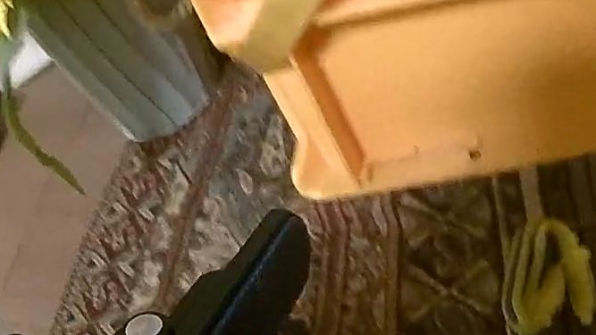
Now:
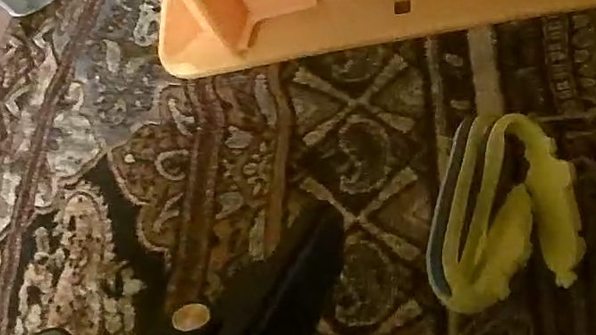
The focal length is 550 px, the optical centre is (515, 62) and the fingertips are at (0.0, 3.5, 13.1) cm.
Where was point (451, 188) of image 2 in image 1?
[514, 267]
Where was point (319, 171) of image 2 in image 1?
[421, 263]
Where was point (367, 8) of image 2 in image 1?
[450, 155]
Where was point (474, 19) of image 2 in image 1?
[523, 161]
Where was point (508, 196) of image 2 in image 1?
[549, 271]
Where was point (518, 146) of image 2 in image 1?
[555, 239]
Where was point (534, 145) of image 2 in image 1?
[565, 238]
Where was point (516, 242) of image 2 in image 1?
[555, 297]
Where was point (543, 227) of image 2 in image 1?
[571, 288]
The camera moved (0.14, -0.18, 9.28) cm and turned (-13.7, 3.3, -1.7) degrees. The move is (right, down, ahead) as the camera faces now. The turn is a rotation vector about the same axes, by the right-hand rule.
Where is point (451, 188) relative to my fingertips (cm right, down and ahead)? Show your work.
Same point in image 1: (514, 267)
Lens distortion: too large to triangulate
Estimated depth ≈ 13.3 cm
Right of the camera = (x − centre x) × depth ÷ focal length = (451 − 515) × 13.3 ÷ 550 = -1.5 cm
Down from the camera = (y − centre y) × depth ÷ focal length = (188 − 62) × 13.3 ÷ 550 = 3.0 cm
From the fingertips = (right, down, depth) − fingertips = (-1.5, 3.0, 13.3) − (0.0, 3.5, 13.1) = (-1.5, -0.5, 0.2) cm
Between the fingers? yes
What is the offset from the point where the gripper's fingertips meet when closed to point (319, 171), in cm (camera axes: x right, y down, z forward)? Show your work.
Same point in image 1: (421, 263)
Lens distortion: too large to triangulate
Estimated depth ≈ 16.2 cm
Right of the camera ≈ -6.1 cm
Down from the camera ≈ 3.4 cm
From the fingertips = (right, down, depth) − fingertips = (-6.1, 3.4, 16.2) − (0.0, 3.5, 13.1) = (-6.1, -0.1, 3.1) cm
Between the fingers? no
